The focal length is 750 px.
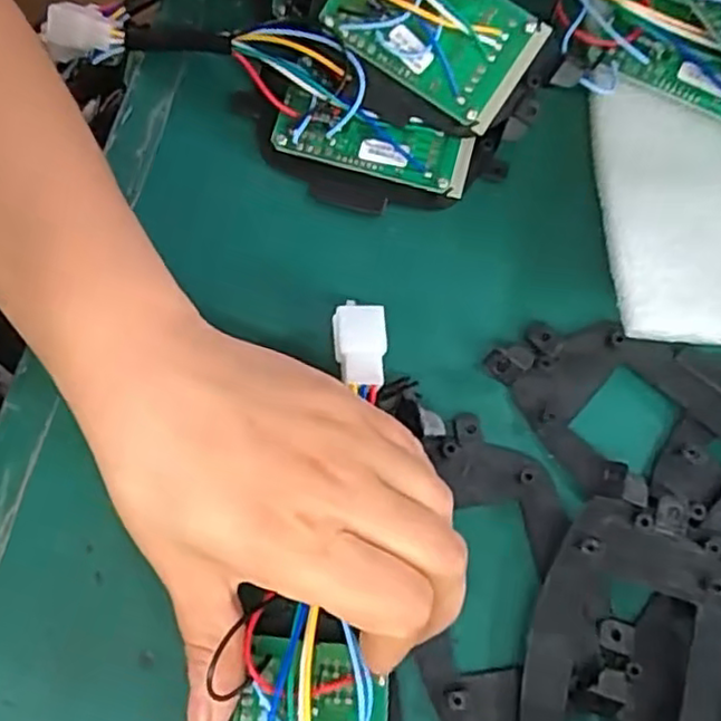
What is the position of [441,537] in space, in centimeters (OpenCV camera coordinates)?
(2.3, 5.2, 23.0)

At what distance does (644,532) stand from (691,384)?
2.51 inches

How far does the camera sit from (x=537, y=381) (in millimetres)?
296

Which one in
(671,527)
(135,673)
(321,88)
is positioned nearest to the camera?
(135,673)

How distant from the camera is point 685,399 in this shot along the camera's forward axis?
30.0 centimetres

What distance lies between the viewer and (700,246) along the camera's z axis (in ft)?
1.005

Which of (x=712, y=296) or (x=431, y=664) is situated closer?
(x=431, y=664)

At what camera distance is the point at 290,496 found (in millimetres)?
211

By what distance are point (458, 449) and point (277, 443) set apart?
0.086 m

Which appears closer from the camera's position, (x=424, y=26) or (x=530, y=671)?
(x=530, y=671)

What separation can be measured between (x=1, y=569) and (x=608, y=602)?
21.1 cm

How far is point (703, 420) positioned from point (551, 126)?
0.129m

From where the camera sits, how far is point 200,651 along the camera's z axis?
0.773ft

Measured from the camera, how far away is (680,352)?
0.301 m

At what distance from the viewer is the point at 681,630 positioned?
0.276m

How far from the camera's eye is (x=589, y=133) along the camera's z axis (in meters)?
0.316

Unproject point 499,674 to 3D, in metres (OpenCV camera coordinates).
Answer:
(0.045, 0.105, 0.264)

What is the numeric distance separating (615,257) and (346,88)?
0.125 meters

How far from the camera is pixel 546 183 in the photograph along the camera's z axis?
31.6 centimetres

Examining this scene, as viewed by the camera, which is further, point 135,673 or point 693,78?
point 693,78

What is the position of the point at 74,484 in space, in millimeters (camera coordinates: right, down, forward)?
(-106, 46, 264)

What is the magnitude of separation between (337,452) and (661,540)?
121mm

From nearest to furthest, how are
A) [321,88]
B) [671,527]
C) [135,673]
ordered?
[135,673], [671,527], [321,88]
